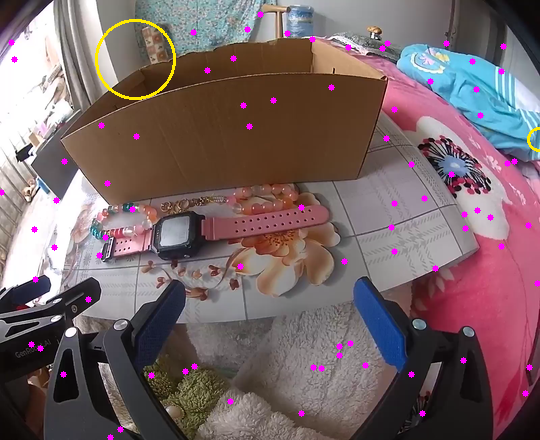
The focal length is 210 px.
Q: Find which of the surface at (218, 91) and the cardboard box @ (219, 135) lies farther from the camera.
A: Farther: the cardboard box @ (219, 135)
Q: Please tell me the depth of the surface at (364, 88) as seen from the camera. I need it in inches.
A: Looks like 4.5 in.
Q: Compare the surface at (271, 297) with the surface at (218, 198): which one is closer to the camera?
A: Should be the surface at (271, 297).
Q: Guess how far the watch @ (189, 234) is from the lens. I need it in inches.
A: About 6.5 in from the camera.
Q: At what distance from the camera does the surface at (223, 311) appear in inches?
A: Looks like 5.7 in.
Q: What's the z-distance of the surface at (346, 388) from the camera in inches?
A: Close to 4.5 in.
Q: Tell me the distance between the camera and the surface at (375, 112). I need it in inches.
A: I'd say 5.2 in.
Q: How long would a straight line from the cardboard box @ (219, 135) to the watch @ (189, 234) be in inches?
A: It comes to 3.3 in.
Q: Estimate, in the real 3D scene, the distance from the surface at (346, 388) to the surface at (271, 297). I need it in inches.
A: Somewhere around 3.9 in.
